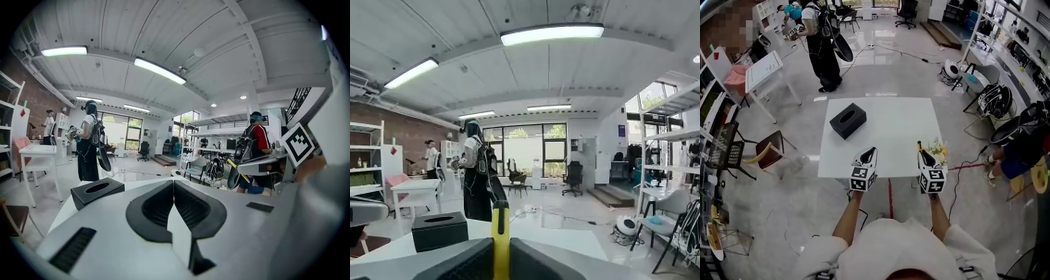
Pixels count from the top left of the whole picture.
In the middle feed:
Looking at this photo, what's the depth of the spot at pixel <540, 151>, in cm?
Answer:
507.8
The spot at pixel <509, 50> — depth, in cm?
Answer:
227.5
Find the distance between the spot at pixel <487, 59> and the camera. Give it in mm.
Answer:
2438
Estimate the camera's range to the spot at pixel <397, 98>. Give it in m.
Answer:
2.924
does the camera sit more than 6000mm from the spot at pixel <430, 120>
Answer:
No
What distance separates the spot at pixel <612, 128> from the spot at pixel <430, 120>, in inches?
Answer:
249.0
